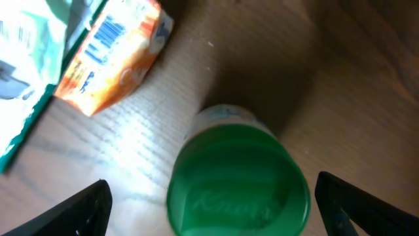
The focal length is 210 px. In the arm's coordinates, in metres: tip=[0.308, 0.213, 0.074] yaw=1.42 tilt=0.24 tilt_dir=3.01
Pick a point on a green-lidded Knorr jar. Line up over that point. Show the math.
Green-lidded Knorr jar: pixel (239, 187)
Where the gripper would land: (207, 194)
Error right in the picture ≈ 0.014 m
Error up in the picture ≈ 0.005 m
Picture right, in the arm's axes = (cos(yaw), sin(yaw)) = (cos(1.42), sin(1.42)) = (0.150, 0.989)
Picture up, in the arm's axes = (-sin(yaw), cos(yaw)) = (-0.989, 0.150)
Move = error right × picture right + error up × picture up = 0.014 × (0.150, 0.989) + 0.005 × (-0.989, 0.150) = (-0.003, 0.015) m
Goal = tip + move = (0.308, 0.213) + (-0.003, 0.015) = (0.305, 0.228) m
Distance to move = √((-0.003)² + 0.015²) = 0.015 m
Already lined up (within 0.02 m)? 0.015 < 0.02, so yes
